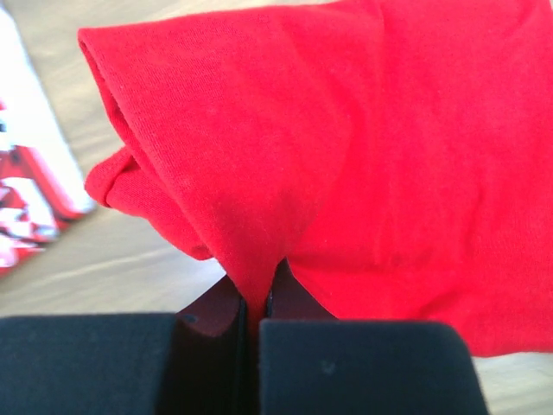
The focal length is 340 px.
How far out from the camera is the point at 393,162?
0.648ft

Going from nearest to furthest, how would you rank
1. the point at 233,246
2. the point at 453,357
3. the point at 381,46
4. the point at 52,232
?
the point at 453,357
the point at 233,246
the point at 381,46
the point at 52,232

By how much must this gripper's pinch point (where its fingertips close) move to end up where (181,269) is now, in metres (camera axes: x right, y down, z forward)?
(-0.069, 0.026, 0.113)

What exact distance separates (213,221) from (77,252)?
24.5 centimetres

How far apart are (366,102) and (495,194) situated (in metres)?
0.092

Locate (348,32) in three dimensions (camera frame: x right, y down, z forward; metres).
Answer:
(0.037, -0.096, 0.179)

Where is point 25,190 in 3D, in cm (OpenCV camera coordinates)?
(-19.4, -1.6, 25.6)

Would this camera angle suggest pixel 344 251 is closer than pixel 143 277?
Yes

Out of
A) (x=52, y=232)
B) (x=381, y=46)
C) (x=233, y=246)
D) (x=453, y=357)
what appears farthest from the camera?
(x=52, y=232)

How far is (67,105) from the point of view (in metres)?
0.283

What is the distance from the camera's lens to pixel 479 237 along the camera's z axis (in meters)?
0.197

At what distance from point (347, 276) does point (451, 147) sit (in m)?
0.097

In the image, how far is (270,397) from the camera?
1.14 inches

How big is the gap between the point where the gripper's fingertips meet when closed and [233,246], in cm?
5.6

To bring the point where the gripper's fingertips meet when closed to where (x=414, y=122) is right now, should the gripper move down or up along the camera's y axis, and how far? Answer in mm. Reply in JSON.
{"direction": "up", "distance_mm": 71}

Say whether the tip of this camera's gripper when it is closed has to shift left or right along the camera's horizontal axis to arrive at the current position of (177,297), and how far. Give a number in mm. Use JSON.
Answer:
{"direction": "left", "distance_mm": 73}

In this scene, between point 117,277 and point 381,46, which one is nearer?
point 381,46

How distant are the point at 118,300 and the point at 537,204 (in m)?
0.301

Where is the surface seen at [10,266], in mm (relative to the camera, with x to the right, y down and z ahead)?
(-223, 46, 278)

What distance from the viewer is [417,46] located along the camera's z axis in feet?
0.643

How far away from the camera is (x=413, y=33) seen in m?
0.196

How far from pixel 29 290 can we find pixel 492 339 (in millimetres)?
356

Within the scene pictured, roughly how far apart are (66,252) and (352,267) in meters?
0.239

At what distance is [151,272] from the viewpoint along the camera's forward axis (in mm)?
267

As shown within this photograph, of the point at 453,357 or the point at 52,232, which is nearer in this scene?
the point at 453,357

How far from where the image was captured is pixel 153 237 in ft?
0.875

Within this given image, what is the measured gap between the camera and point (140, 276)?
27.0cm
